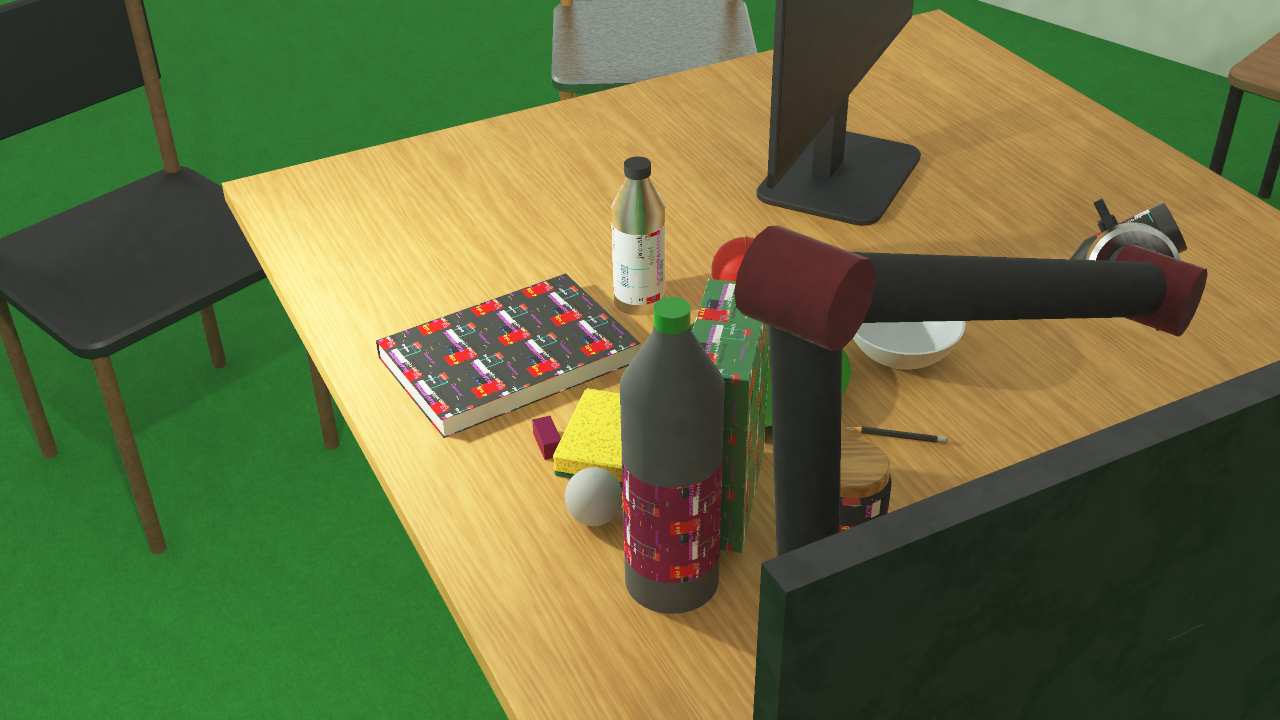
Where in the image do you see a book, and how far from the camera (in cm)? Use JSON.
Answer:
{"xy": [506, 353], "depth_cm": 157.4}

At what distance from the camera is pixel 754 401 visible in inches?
51.29

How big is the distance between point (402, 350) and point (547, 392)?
0.567 feet

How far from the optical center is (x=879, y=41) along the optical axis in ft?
6.265

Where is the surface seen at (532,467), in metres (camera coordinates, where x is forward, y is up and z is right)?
(1.460, -0.110, -0.110)

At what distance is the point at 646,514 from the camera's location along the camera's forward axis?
48.47 inches

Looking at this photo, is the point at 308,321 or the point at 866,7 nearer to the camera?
the point at 308,321

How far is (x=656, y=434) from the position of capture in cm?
117.1

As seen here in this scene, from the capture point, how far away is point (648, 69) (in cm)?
297.4

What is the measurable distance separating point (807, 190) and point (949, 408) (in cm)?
45.8

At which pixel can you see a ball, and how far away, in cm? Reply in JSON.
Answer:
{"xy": [593, 496], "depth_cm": 135.4}

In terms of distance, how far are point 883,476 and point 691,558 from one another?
0.614 feet

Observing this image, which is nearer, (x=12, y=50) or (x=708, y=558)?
(x=708, y=558)

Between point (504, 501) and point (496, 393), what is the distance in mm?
145

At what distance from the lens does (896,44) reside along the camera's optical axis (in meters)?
2.251

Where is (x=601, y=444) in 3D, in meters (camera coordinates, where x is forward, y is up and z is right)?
(1.444, -0.086, -0.039)

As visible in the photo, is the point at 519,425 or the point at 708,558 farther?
the point at 519,425

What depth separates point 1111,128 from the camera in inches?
79.57

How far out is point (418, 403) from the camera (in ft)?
5.062
